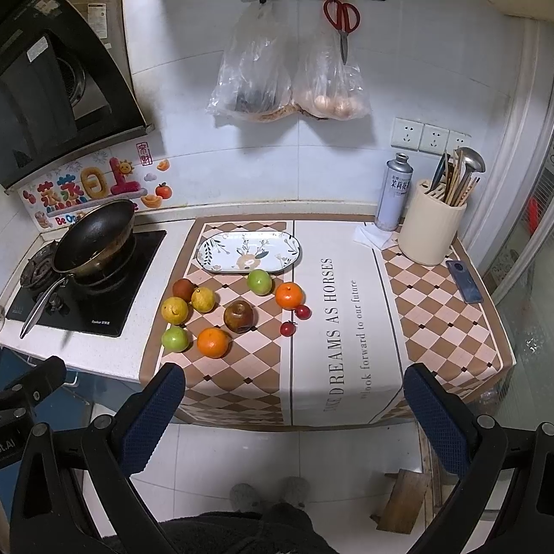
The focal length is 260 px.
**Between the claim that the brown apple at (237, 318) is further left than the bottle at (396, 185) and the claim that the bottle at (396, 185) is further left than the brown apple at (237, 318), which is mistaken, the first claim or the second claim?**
the second claim

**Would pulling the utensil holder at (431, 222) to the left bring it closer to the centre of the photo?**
yes

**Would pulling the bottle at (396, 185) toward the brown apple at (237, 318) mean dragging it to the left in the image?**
yes

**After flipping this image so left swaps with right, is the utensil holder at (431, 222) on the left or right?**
left

